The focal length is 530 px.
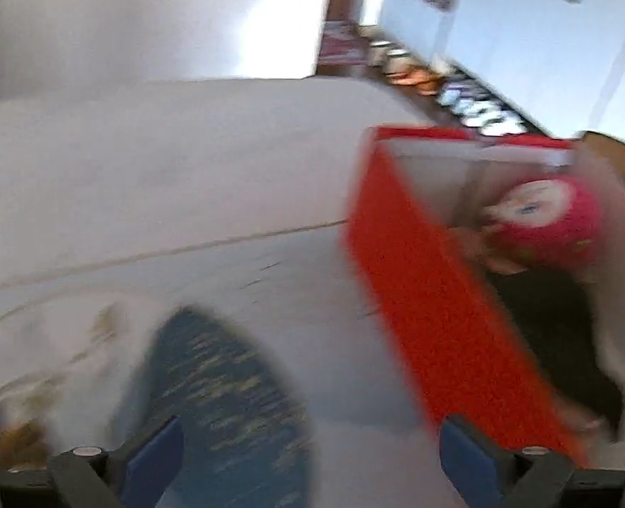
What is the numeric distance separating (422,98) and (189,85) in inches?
87.53

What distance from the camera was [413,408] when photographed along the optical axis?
332 millimetres

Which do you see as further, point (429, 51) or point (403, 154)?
point (429, 51)

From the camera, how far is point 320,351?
0.354 meters

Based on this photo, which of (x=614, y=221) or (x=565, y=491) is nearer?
(x=565, y=491)

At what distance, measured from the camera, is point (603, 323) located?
41.0cm

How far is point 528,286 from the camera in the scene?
1.194 feet

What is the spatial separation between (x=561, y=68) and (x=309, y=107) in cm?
185.6

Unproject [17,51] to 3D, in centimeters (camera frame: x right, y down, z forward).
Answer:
(-69.4, -49.4, 105.1)

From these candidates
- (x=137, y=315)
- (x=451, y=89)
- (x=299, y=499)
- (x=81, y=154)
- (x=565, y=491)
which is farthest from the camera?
(x=451, y=89)

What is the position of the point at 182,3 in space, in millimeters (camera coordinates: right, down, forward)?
(-319, -625, 1179)

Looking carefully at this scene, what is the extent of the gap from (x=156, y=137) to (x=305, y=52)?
41.05 inches

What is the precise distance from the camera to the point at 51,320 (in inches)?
13.01

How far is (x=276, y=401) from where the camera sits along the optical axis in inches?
12.58

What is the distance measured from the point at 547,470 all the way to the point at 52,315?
33.6 cm

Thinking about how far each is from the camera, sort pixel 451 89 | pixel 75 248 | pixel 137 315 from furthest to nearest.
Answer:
1. pixel 451 89
2. pixel 75 248
3. pixel 137 315

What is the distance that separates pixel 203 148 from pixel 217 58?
936 millimetres

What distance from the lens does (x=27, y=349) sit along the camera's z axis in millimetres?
310

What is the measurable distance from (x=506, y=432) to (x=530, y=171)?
26.6 centimetres

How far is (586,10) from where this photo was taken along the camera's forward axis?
70.54 inches

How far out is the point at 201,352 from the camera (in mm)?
337

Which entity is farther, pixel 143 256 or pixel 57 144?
pixel 57 144

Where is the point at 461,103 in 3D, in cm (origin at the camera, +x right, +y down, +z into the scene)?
(73.6, -75.5, 248.2)
